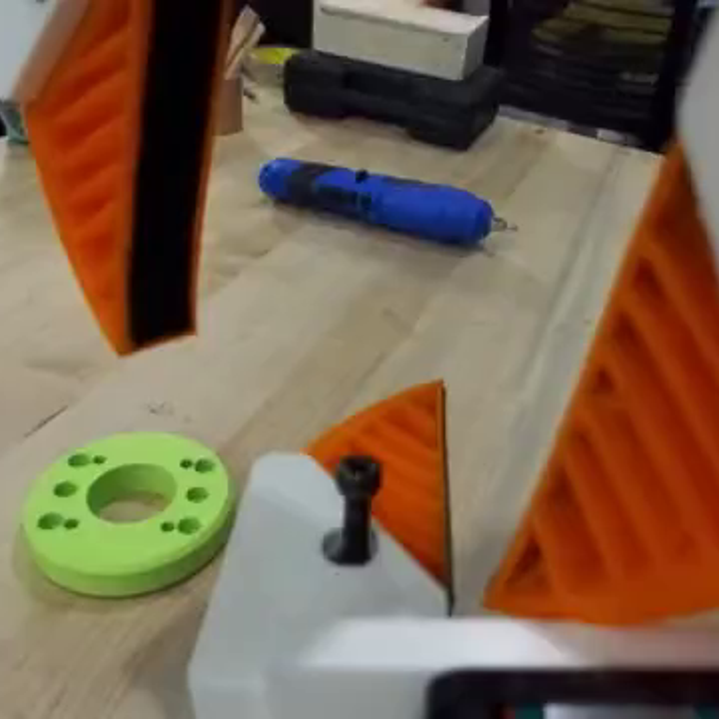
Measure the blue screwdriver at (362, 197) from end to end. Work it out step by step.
True size ≈ 21.8 cm
Edges: (258, 177), (499, 225)
Apparent size = √((499 − 258)² + (225 − 177)²) = 246 px
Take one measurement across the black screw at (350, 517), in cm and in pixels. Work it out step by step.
True size ≈ 2.5 cm
Edges: (346, 566), (356, 456)
Apparent size = √((356 − 346)² + (566 − 456)²) = 110 px
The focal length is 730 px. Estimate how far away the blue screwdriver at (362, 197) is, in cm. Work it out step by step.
Depth = focal length × true size ÷ apparent size = 730 × 21.8 ÷ 246 = 64.7 cm
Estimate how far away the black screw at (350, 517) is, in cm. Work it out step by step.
Depth = focal length × true size ÷ apparent size = 730 × 2.5 ÷ 110 = 16.6 cm
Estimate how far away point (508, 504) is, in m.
0.388
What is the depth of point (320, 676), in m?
0.128
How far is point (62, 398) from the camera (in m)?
0.404
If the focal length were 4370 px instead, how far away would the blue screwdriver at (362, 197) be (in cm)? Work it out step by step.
Depth = focal length × true size ÷ apparent size = 4370 × 21.8 ÷ 246 = 387.3 cm
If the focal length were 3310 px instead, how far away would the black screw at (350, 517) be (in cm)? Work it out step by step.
Depth = focal length × true size ÷ apparent size = 3310 × 2.5 ÷ 110 = 75.2 cm
